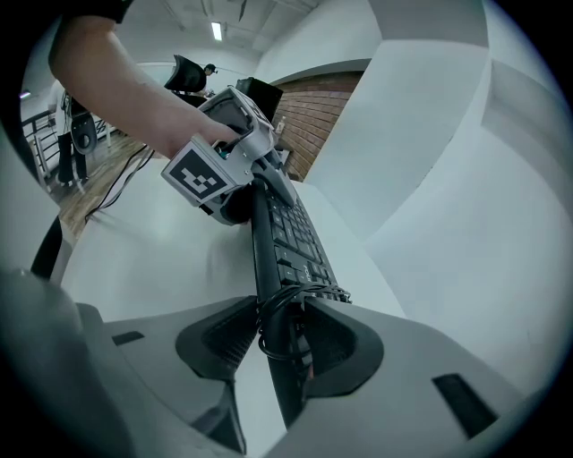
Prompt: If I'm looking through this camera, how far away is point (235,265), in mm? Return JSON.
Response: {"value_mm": 183}

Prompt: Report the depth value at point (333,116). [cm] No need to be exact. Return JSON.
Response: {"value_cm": 68}

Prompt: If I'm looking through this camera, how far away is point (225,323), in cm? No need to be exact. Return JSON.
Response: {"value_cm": 6}

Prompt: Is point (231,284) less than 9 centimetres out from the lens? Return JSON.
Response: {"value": false}

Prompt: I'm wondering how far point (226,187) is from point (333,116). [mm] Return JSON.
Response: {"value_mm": 953}

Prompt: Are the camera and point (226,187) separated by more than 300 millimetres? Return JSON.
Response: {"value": false}

